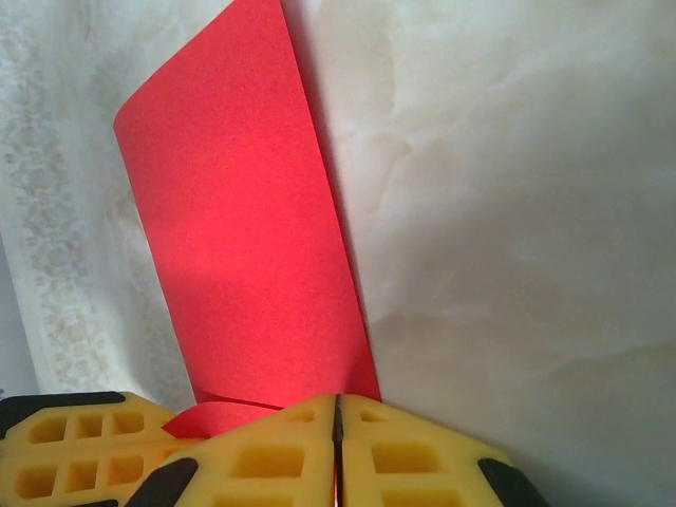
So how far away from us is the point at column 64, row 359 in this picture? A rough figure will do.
36 centimeters
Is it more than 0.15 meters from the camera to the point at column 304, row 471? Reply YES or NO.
NO
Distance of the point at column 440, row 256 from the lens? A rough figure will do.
7 centimeters
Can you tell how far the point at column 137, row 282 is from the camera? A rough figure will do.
18 centimeters
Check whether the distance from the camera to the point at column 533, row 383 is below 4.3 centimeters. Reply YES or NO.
NO
